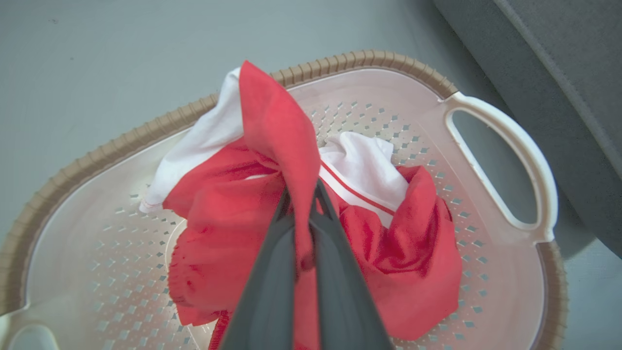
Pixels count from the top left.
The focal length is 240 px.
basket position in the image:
(370, 61)
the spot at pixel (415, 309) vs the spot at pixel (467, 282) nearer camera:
the spot at pixel (415, 309)
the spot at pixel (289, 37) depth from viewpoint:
0.345 m
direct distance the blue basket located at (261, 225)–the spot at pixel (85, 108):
no blue basket visible
